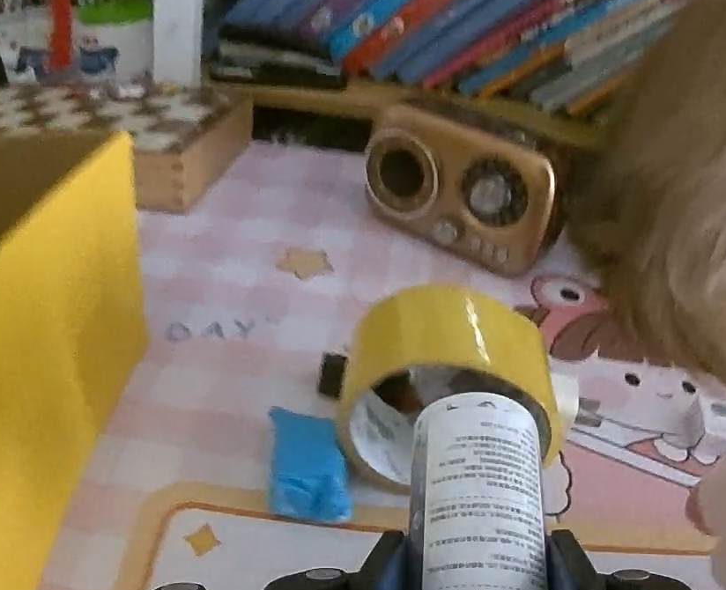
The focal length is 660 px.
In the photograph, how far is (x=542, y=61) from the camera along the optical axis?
587 mm

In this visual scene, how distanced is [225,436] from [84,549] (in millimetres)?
85

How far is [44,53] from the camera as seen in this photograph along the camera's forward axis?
695 mm

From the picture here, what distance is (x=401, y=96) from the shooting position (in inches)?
23.45

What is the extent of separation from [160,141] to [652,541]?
40.2cm

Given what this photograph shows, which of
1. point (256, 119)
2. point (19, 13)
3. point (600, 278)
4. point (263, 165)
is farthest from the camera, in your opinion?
point (19, 13)

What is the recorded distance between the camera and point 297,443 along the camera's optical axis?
0.263 metres

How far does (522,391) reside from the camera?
244 mm

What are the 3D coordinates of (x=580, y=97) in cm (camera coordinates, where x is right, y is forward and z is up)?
(20.1, 59.2, 19.6)

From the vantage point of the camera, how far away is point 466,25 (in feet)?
1.898

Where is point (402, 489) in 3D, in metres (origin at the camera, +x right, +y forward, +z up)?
(0.016, 0.270, -0.082)

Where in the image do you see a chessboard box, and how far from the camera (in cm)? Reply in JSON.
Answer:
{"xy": [147, 123], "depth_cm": 47.8}

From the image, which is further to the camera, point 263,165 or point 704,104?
point 263,165

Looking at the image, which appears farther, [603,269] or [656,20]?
[656,20]

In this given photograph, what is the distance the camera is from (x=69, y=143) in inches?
11.09

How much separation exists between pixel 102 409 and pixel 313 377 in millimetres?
107

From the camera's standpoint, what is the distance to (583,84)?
58.8 cm

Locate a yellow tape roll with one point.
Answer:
(455, 379)

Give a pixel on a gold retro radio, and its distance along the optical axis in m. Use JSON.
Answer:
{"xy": [464, 198], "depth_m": 0.413}

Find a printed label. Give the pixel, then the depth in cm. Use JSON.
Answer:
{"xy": [479, 511], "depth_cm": 13.0}

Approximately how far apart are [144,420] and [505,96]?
1.546 ft
